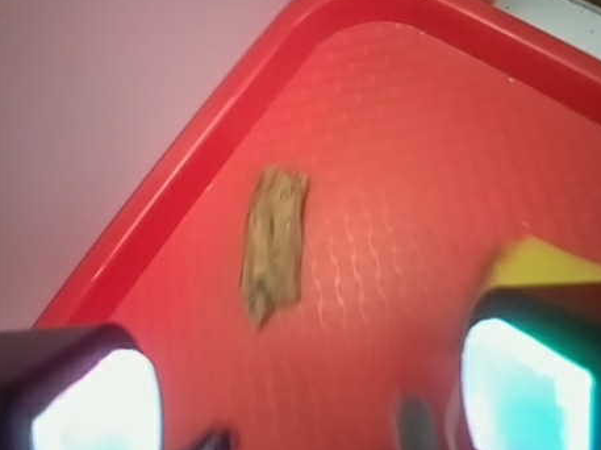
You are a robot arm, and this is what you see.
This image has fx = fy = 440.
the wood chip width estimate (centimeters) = 2.3
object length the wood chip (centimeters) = 6.1
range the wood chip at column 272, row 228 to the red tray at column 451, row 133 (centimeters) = 8.8
